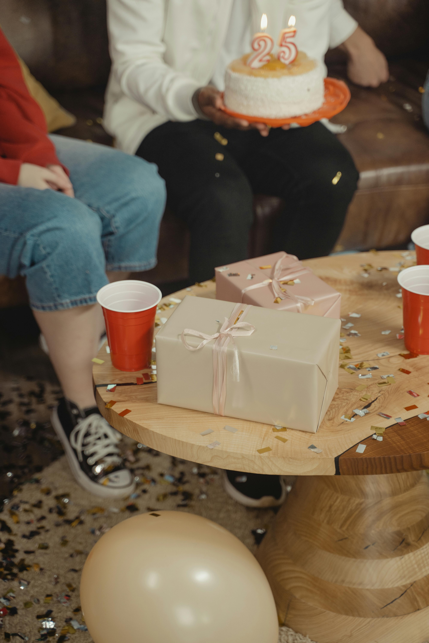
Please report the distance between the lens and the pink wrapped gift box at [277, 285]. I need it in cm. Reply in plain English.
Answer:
About 126 cm.
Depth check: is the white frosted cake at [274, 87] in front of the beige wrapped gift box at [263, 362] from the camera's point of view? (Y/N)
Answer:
N
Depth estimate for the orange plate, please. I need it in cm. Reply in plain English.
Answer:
That's 171 cm.
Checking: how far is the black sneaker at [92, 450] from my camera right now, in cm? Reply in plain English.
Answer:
155 cm or so.
